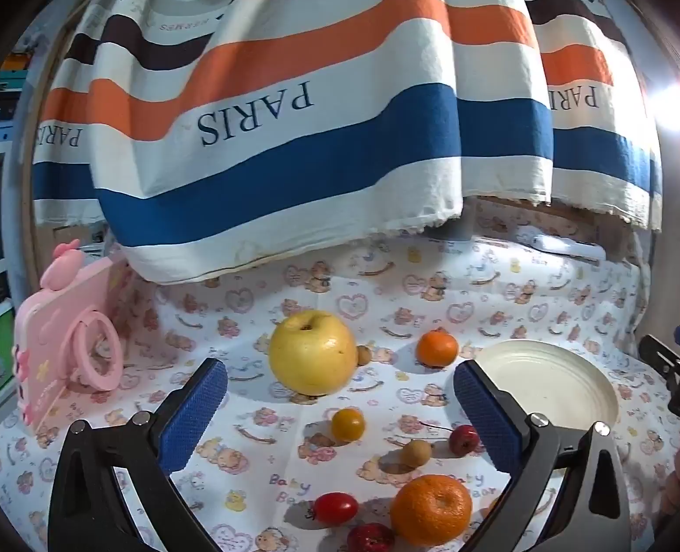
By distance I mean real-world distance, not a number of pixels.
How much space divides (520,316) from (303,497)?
0.334 metres

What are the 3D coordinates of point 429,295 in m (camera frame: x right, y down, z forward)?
(0.102, 0.022, 0.294)

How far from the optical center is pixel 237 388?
9.82 inches

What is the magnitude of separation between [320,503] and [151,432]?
122 millimetres

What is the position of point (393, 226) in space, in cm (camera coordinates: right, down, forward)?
(4.1, -3.8, 19.9)

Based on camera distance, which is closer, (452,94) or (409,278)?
(452,94)

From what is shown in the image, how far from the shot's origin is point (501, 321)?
1.008 ft

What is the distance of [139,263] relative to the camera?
219mm

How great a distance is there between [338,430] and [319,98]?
29.3 centimetres

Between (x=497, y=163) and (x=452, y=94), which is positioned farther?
(x=497, y=163)

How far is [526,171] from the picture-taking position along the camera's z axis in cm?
20.2

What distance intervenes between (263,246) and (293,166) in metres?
0.079

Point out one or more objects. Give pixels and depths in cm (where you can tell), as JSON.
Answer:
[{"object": "large yellow apple", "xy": [312, 352], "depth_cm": 22.1}, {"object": "dark red fruit", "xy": [369, 539]}, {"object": "red tomato", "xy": [335, 508], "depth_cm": 11.6}, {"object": "cream plate", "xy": [554, 384], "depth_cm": 22.3}, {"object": "red cherry", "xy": [464, 439], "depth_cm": 16.4}, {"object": "brown longan", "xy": [415, 454], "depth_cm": 15.7}]

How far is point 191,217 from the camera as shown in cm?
23.7

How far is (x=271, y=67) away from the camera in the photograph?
20.9 centimetres

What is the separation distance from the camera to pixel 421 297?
29.5 cm

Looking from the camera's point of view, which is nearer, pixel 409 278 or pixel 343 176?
pixel 343 176

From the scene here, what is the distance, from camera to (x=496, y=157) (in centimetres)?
22.3
